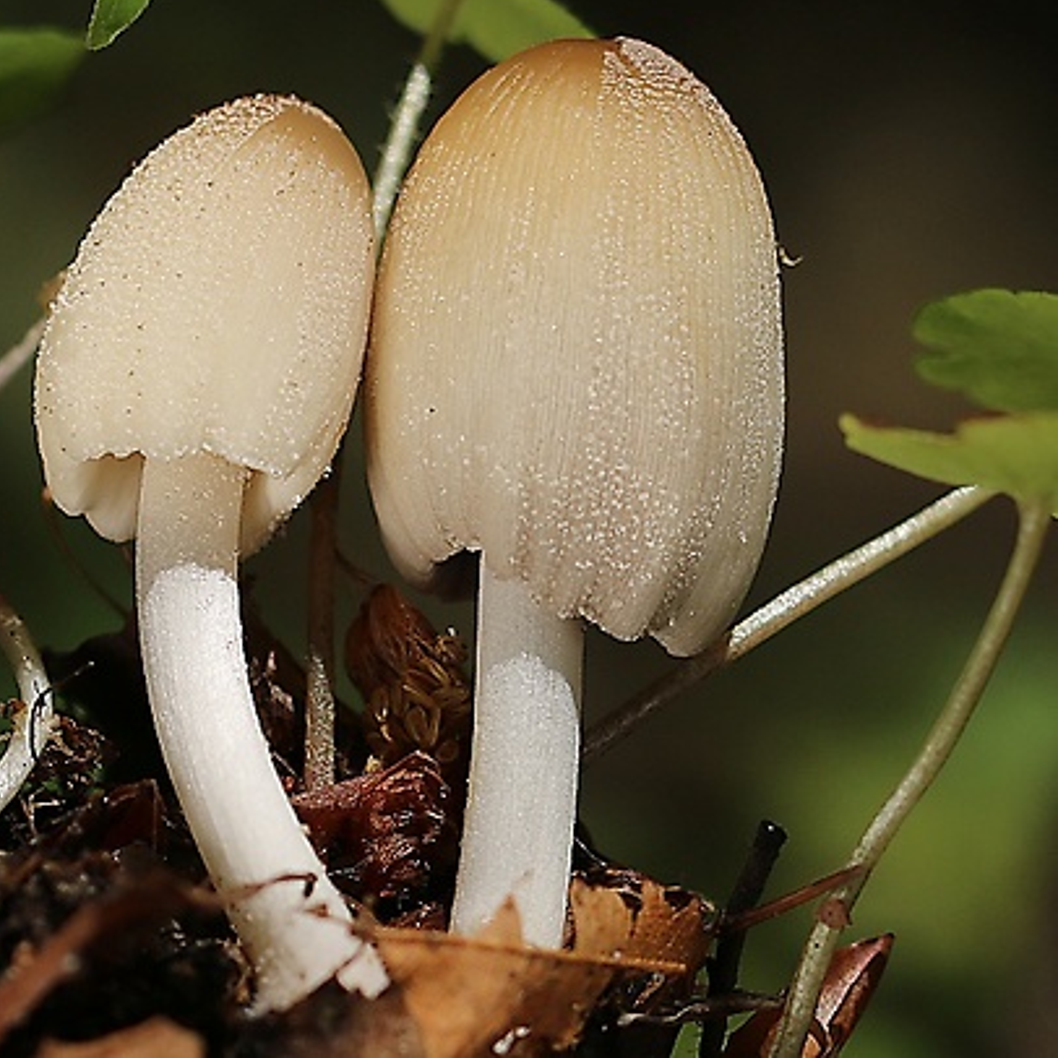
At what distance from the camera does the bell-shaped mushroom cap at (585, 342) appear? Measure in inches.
5.3
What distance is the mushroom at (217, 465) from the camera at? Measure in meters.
0.144
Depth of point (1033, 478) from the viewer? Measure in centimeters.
13.4
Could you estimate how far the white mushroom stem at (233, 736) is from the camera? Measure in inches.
5.6
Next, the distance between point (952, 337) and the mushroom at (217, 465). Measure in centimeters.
4.2
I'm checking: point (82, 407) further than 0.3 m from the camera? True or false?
false
